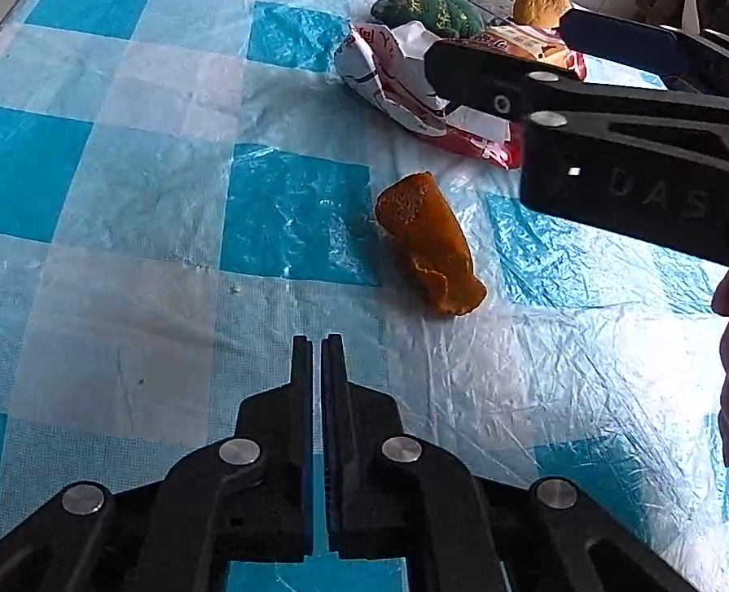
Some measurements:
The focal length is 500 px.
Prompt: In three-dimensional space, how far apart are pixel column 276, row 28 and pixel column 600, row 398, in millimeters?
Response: 224 millimeters

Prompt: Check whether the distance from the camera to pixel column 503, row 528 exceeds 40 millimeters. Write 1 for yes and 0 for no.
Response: 1

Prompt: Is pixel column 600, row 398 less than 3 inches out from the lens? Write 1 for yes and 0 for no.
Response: 0

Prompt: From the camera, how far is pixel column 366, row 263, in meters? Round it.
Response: 0.17 meters

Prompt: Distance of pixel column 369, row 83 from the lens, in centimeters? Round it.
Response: 20 centimeters

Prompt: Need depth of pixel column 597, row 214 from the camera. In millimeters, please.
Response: 90 millimeters

